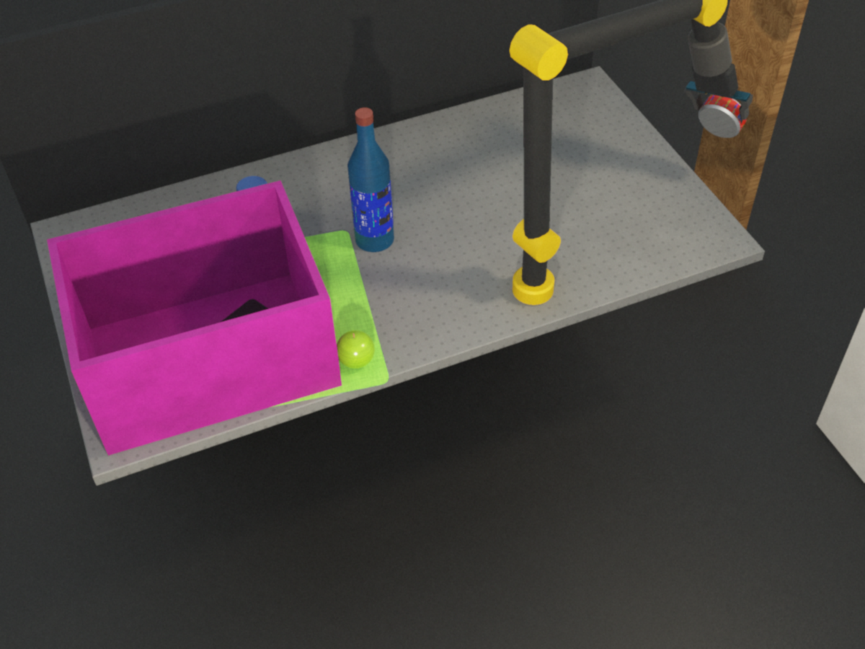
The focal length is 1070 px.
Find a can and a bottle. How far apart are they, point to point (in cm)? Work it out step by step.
Can: pixel (721, 116), depth ≈ 199.7 cm
Bottle: pixel (370, 188), depth ≈ 193.5 cm
Gap across the image ≈ 66.5 cm
Depth gap = 199.7 - 193.5 = 6.2 cm
Straight-line distance = √(gap across the image² + depth gap²) = √(66.5² + 6.2²) = 66.8 cm
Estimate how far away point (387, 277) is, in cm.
201.0
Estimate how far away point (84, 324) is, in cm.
184.7
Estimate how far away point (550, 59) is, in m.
1.551
